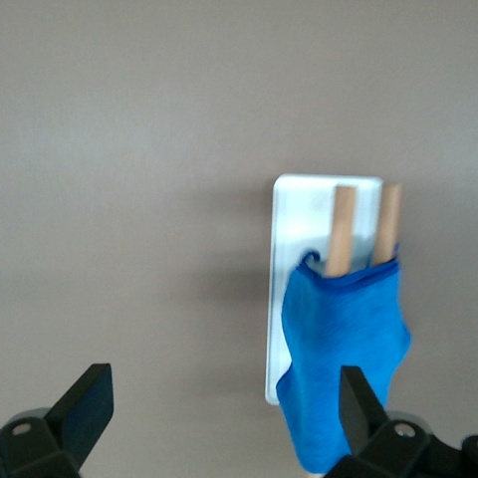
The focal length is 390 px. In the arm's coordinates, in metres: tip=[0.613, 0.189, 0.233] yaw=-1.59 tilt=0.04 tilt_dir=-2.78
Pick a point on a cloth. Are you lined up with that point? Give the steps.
Cloth: at (341, 321)
Spot straight below the gripper: (236, 276)
Gap right in the picture ≈ 0.074 m
Gap up in the picture ≈ -0.007 m
Picture right, in the arm's axes = (cos(yaw), sin(yaw)) = (cos(-1.59), sin(-1.59)) = (-0.019, -1.000)
Picture up, in the arm's axes = (-sin(yaw), cos(yaw)) = (1.000, -0.019)
Move = gap right × picture right + gap up × picture up = 0.074 × (-0.019, -1.000) + (-0.007) × (1.000, -0.019) = (-0.008, -0.074) m
Goal = tip + move = (0.613, 0.189) + (-0.008, -0.074) = (0.605, 0.115) m
Distance to move = √((-0.008)² + (-0.074)²) = 0.074 m
Lined up (within 0.02 m)? 0.074 ≥ 0.02, so no
